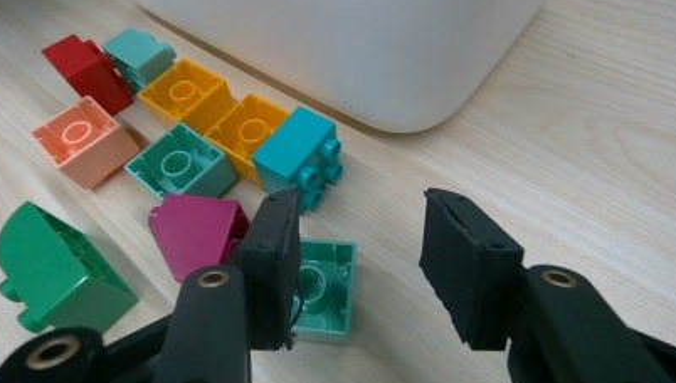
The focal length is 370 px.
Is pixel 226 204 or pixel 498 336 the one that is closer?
pixel 498 336

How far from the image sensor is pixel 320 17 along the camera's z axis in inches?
5.37

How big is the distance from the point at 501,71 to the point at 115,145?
20.0cm

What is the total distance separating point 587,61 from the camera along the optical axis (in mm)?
200

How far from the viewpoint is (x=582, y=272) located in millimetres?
142

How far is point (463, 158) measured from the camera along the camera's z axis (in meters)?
0.172

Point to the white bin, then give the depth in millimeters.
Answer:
(379, 49), 132 millimeters

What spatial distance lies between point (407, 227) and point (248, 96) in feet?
0.306

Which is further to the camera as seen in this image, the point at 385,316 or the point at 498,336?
the point at 385,316

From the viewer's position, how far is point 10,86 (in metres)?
0.219

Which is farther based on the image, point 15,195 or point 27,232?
point 15,195

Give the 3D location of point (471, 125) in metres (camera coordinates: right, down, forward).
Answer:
(0.066, -0.033, 0.182)

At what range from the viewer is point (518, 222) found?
0.154m

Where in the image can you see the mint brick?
[325, 289]

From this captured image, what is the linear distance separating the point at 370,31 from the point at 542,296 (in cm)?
10.1

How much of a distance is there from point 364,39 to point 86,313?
0.139 meters

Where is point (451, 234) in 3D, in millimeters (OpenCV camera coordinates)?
(25, 10, 82)

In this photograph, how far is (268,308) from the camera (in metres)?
0.073

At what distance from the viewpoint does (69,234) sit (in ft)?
0.501
